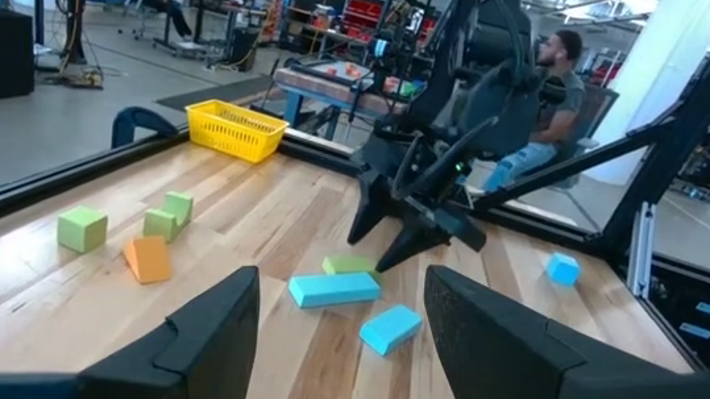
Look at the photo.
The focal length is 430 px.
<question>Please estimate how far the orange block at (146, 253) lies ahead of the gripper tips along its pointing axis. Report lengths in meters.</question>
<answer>0.249 m.</answer>
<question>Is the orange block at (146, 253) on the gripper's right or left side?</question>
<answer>Left.</answer>
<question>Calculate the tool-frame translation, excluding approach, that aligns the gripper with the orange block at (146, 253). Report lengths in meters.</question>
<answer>Left by 0.157 m, down by 0.108 m.</answer>
